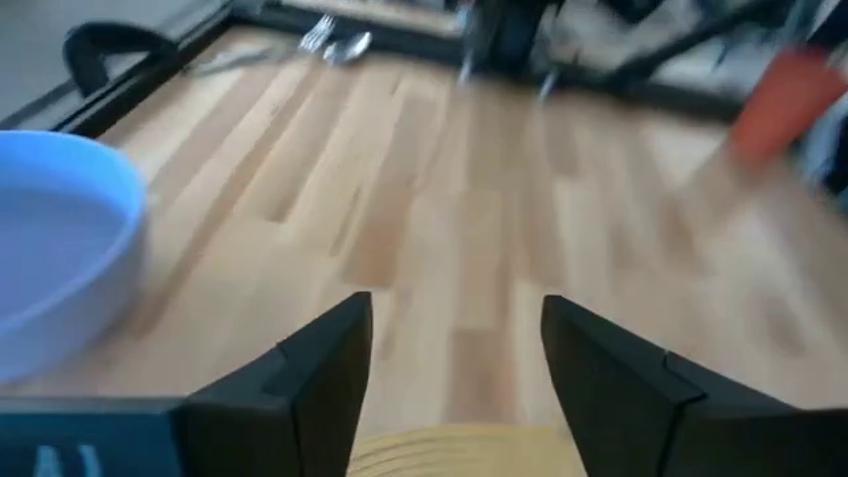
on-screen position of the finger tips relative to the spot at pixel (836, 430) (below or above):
Above.
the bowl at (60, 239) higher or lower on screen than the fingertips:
Higher.
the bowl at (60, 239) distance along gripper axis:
155 mm.
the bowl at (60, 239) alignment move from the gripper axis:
Left 242 mm, then down 33 mm.
